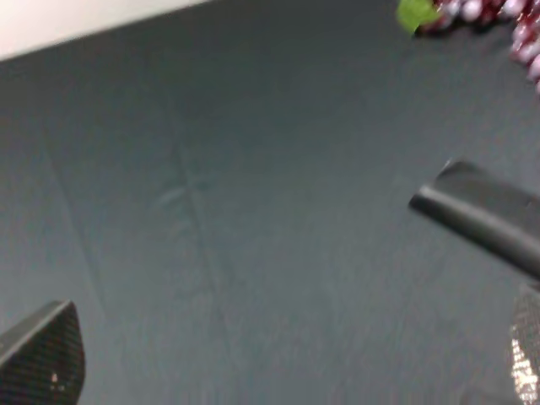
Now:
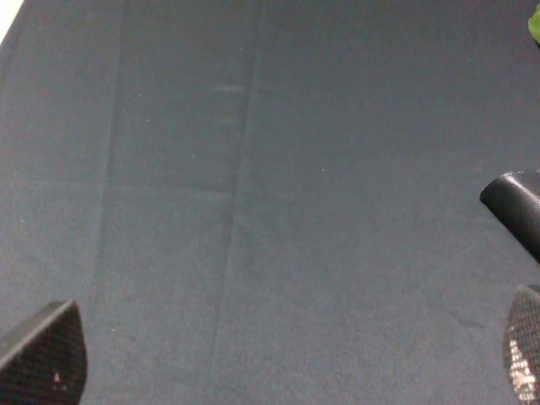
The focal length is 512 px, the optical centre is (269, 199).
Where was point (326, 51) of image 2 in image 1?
[238, 115]
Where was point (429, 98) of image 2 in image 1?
[341, 123]
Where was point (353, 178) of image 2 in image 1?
[305, 232]
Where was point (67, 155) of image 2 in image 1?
hidden
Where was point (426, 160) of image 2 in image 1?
[359, 187]
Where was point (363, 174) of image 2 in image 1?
[311, 224]
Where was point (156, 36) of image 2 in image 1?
[87, 168]
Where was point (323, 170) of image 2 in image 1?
[278, 235]
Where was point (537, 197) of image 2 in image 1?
[457, 197]
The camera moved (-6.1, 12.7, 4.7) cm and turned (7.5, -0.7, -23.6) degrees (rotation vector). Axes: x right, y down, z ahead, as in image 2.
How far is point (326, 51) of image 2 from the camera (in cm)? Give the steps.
In image 1: (238, 115)
Lens distortion: small
Corrected for the turn = (238, 115) rotated by (-7.5, 0.7, 23.6) degrees = (267, 177)
Shift in y = 177 - 51 = 126 px
Pixels from centre = 177 - 199 = -22 px
Depth = (focal length · move down - pixels from centre · move ahead) / shift = (512 · 12.7 - (-22) · 4.7) / 126 = (6502.4 - (-103.4)) / 126 = 6605.8 / 126 = 52.4 cm
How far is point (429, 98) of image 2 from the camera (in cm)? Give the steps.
In image 1: (341, 123)
Lens distortion: small
Corrected for the turn = (341, 123) rotated by (-7.5, 0.7, 23.6) degrees = (357, 225)
Shift in y = 225 - 98 = 127 px
Pixels from centre = 225 - 199 = 26 px
Depth = (focal length · move down - pixels from centre · move ahead) / shift = (512 · 12.7 - 26 · 4.7) / 127 = (6502.4 - 122.2) / 127 = 6380.2 / 127 = 50.2 cm
